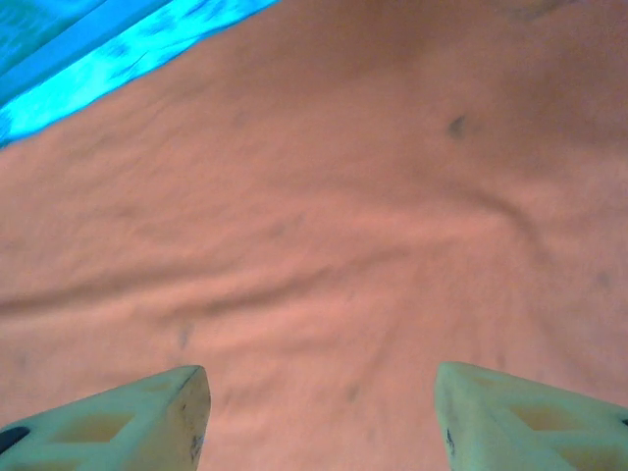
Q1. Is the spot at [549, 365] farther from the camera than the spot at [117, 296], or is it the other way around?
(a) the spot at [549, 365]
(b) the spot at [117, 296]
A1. b

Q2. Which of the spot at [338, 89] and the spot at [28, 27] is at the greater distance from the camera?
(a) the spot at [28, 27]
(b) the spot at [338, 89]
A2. a

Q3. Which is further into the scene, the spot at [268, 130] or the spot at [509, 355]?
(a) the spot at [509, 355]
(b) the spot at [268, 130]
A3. b

